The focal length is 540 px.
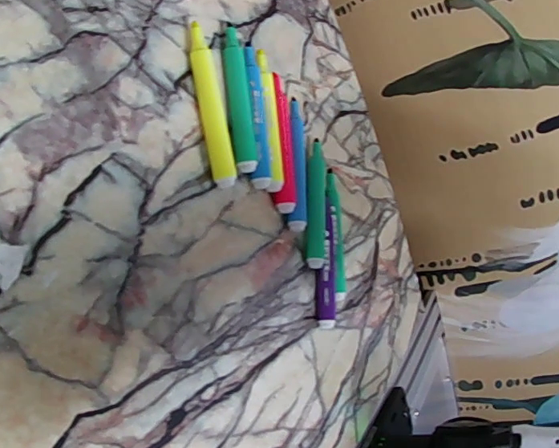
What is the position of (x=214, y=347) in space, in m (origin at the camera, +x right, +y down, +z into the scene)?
(-0.041, 0.079, 0.336)

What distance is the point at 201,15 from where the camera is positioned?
0.385 m

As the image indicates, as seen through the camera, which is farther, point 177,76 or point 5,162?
point 177,76

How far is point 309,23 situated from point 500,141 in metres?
0.290

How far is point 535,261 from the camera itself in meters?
0.675

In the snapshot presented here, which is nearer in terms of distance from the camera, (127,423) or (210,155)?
(127,423)

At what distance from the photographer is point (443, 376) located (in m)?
0.728

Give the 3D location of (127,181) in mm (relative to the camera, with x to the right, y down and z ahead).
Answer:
(-87, -24, 298)

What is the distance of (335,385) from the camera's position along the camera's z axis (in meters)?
0.461

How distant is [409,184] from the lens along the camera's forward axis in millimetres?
716

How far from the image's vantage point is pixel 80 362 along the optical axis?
0.249 meters

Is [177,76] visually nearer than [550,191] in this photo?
Yes

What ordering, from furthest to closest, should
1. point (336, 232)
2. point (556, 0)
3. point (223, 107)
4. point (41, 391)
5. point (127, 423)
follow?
point (556, 0)
point (336, 232)
point (223, 107)
point (127, 423)
point (41, 391)

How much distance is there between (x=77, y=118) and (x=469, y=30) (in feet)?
1.705

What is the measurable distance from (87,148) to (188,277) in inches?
4.02

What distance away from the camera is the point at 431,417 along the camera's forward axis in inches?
26.08

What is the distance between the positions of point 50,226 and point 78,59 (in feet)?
0.324

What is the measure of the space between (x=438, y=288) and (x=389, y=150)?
0.699ft

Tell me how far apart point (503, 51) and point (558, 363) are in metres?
0.460

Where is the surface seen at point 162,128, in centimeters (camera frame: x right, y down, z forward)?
(-7.4, -6.0, 33.0)

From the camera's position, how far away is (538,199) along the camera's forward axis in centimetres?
64.6

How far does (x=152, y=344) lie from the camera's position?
0.960 ft

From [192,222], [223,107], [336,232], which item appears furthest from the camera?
[336,232]
